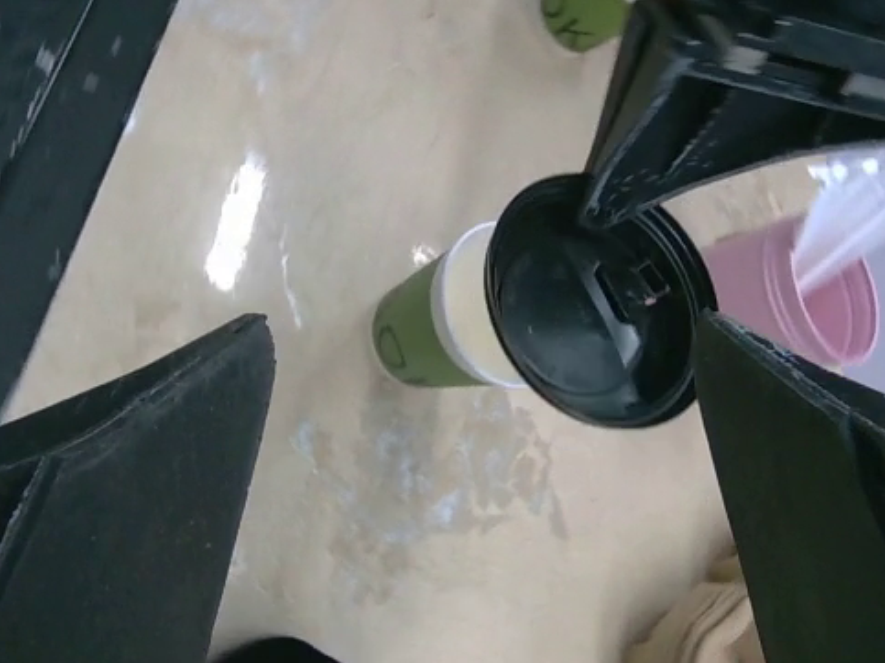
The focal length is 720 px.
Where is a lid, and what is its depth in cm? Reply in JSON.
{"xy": [594, 308], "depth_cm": 26.6}
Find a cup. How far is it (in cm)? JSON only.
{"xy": [794, 317], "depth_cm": 45.3}
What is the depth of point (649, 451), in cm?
55.4
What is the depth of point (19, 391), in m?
0.329
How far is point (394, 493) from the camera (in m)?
0.422
